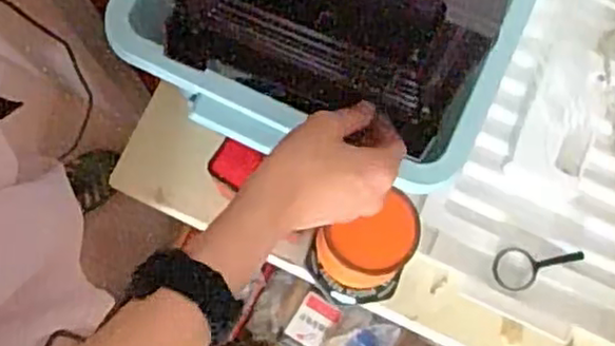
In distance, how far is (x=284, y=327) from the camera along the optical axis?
117.3cm

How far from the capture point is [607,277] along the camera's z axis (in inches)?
29.62

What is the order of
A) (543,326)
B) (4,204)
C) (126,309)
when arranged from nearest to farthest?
(126,309), (4,204), (543,326)

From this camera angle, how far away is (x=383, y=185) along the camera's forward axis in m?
0.46

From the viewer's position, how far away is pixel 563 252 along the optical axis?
75.4 centimetres

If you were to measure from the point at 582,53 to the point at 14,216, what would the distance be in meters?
0.59

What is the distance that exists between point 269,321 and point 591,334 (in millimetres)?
579

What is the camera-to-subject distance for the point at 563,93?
0.76 metres

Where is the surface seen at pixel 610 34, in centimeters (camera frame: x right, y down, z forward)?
(33.4, -15.4, 79.3)

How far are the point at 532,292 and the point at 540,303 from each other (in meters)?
0.01

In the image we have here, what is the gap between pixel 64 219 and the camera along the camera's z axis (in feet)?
2.11

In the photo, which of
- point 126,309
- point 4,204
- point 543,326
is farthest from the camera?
point 543,326

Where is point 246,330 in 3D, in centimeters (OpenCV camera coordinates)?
(-10.6, 26.9, 123.9)

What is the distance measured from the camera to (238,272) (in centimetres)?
38.5

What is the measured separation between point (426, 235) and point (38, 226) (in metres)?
0.38

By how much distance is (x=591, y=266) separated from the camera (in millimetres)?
754

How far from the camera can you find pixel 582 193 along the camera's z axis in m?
0.77

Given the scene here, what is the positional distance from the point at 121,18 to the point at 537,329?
19.76 inches

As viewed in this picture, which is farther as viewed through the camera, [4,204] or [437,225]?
[437,225]

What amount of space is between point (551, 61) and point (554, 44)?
0.02m

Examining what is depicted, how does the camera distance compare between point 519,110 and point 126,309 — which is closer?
point 126,309

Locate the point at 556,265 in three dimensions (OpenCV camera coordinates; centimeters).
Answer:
(25.6, 9.4, 74.9)
